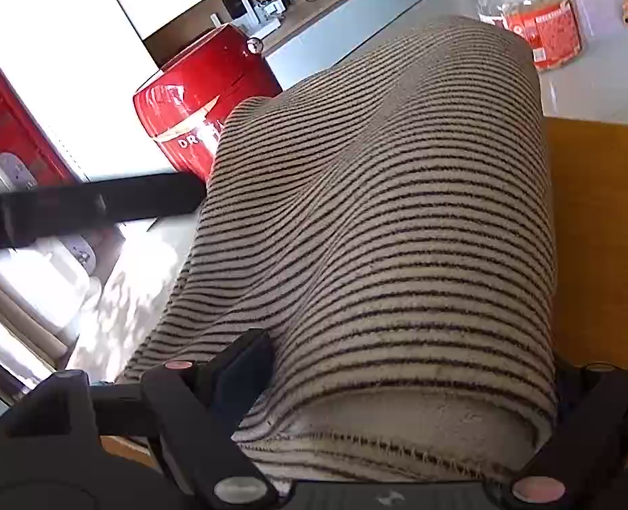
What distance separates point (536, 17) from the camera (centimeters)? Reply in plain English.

The camera is separated from point (536, 17) by 46.3 centimeters.

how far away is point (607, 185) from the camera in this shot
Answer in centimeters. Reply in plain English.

Looking through the camera, point (607, 185) is about 19.6 centimeters away.

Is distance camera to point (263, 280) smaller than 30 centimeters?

Yes

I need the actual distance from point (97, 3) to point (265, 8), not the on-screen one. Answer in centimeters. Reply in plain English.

Taking depth into account, point (97, 3) and point (265, 8) are 83.9 centimeters apart.

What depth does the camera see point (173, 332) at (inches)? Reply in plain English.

The camera is separated from point (173, 332) by 6.0 inches.

